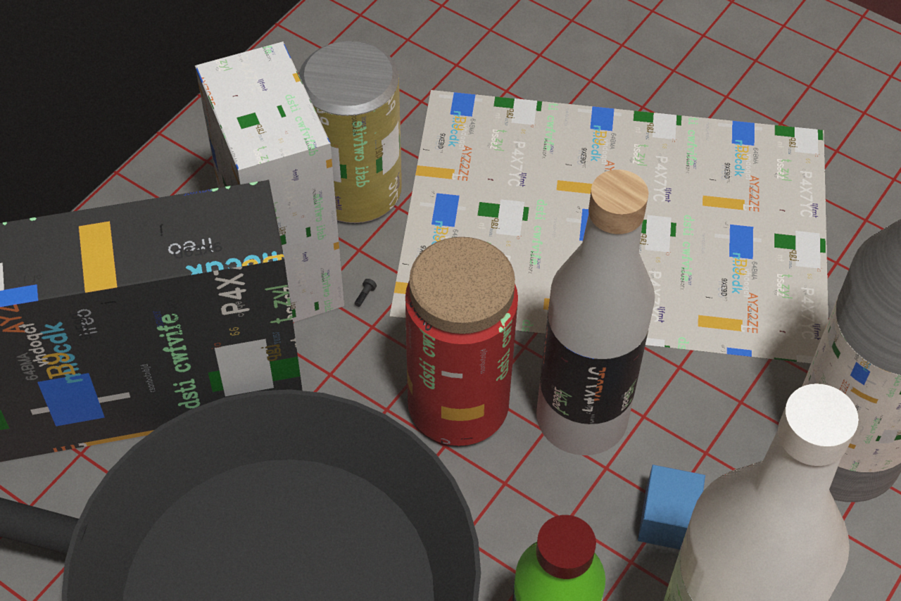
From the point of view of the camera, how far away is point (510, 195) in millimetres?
1063

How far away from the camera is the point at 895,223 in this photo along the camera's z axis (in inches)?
30.77

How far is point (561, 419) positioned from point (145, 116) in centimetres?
61.3

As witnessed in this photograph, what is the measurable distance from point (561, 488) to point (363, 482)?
0.125 m

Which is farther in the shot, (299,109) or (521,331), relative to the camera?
(521,331)

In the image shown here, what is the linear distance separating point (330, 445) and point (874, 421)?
330 mm

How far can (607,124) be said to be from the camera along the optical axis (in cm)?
110.3

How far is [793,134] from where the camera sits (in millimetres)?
1099

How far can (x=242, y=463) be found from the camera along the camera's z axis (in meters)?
0.930

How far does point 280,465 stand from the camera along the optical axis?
931 millimetres

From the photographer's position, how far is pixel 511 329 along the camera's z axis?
0.861m

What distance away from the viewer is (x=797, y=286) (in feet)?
3.346

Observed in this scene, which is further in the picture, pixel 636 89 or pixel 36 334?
pixel 636 89

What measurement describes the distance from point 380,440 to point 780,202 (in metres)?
0.357

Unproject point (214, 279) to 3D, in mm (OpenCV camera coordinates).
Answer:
(-133, -12, 827)

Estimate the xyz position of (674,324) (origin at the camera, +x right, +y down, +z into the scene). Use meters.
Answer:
(0.152, 0.017, 1.000)

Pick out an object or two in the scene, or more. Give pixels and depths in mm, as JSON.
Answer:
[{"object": "block", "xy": [669, 505], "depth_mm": 888}, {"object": "bottle", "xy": [597, 323], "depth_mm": 824}]

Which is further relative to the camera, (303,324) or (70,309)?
(303,324)
